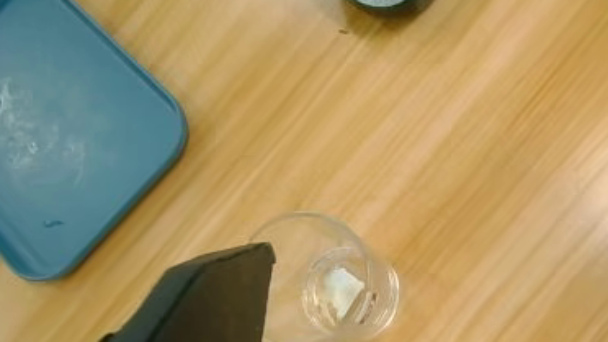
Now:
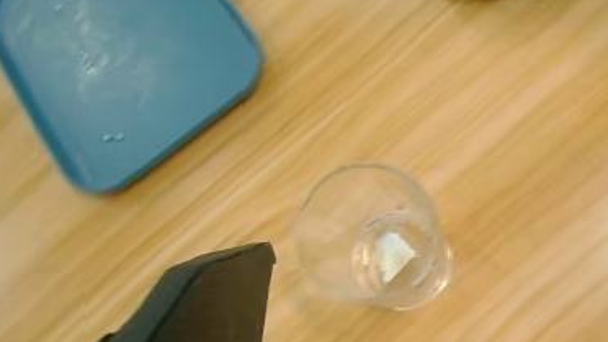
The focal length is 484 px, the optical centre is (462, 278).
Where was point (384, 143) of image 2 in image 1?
[318, 182]
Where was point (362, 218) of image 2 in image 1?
[308, 258]
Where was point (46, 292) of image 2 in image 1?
out of view
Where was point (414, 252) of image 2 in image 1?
[362, 284]
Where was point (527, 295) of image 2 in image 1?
[478, 305]
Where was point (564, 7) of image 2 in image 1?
[468, 23]
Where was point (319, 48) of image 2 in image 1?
[240, 101]
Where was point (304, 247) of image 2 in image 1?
hidden
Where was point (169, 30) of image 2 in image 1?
[91, 107]
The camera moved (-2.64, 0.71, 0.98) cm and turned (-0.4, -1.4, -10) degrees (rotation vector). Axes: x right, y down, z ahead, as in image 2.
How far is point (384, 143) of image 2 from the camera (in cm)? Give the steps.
Match in image 1: (318, 182)
Lens distortion: small
Without the rotation = (318, 182) rotated by (0.4, 1.4, 10) degrees = (350, 157)
Disparity in x = 350 − 384 = -34 px
Pixels from centre = 350 − 462 = -112 px
Depth = (focal length × move right − pixels from centre × move ahead) ÷ disparity = (484 × (-2.64) − (-112) × 0.98) ÷ (-34) = (-1277.76 − (-109.76)) ÷ (-34) = -1168 ÷ (-34) = 34.4 cm
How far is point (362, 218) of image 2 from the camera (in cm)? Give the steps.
Match in image 1: (308, 258)
Lens distortion: small
Without the rotation = (308, 258) rotated by (0.4, 1.4, 10) degrees = (327, 230)
Disparity in x = 327 − 362 = -35 px
Pixels from centre = 327 − 462 = -135 px
Depth = (focal length × move right − pixels from centre × move ahead) ÷ disparity = (484 × (-2.64) − (-135) × 0.98) ÷ (-35) = (-1277.76 − (-132.3)) ÷ (-35) = -1145.46 ÷ (-35) = 32.7 cm
